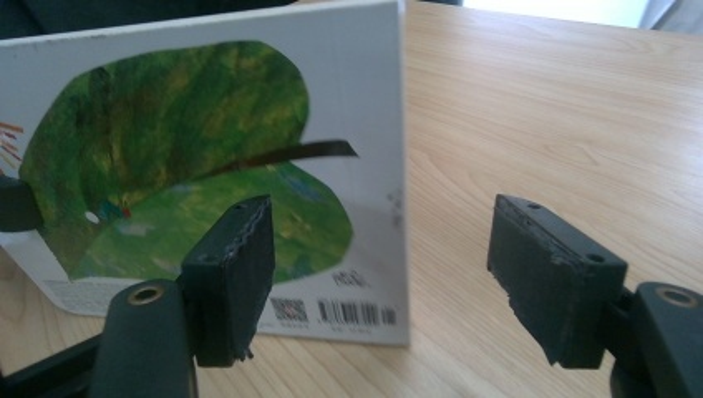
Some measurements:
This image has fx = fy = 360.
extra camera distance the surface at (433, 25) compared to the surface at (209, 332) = 13.3 inches
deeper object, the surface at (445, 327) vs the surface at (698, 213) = the surface at (698, 213)
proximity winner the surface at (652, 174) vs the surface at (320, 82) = the surface at (320, 82)
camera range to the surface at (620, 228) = 7.1 inches
